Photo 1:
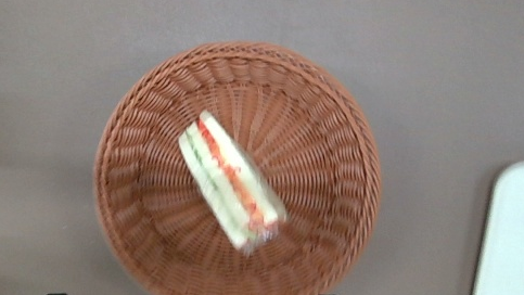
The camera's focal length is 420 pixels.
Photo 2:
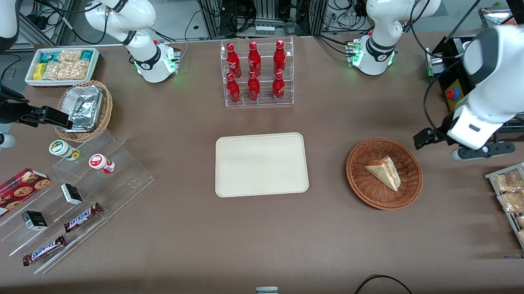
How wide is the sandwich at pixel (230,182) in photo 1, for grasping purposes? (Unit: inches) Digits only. 2.1
